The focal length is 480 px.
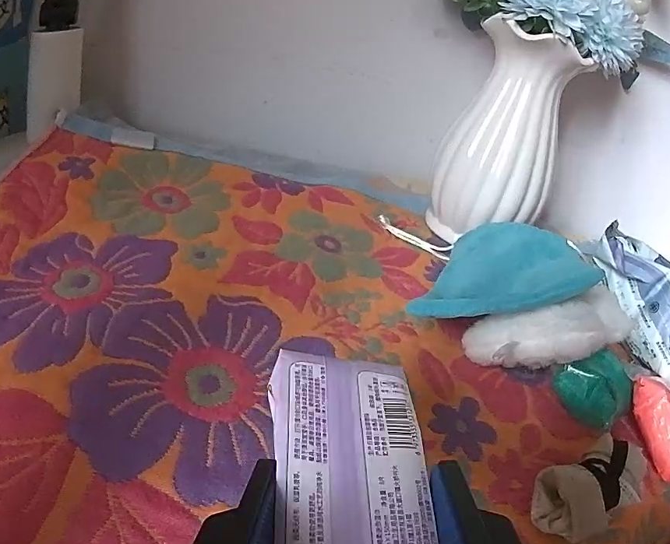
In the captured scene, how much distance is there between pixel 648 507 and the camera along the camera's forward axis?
0.549 feet

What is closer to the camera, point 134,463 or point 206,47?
point 134,463

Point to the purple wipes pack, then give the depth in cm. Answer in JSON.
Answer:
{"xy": [348, 493], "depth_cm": 11.2}

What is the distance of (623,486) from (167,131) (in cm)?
41.6

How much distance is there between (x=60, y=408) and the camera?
14.9 centimetres

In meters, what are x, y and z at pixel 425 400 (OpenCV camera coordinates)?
(0.039, 0.055, 0.199)

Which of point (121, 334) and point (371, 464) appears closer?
point (371, 464)

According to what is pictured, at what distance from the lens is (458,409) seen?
198 mm

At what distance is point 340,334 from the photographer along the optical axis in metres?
0.222

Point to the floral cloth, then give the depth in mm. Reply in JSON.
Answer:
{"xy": [48, 337], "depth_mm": 176}

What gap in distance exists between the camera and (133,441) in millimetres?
146

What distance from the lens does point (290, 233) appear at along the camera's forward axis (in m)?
0.294

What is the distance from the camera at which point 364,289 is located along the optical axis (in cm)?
26.2

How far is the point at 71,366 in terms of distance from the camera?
0.546 feet

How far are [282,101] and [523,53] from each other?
0.670 feet

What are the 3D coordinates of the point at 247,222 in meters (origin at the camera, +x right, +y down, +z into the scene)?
(-0.054, -0.031, 0.293)

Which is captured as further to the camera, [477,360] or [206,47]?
[206,47]

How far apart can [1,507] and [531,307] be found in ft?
0.735

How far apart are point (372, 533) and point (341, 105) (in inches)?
14.27
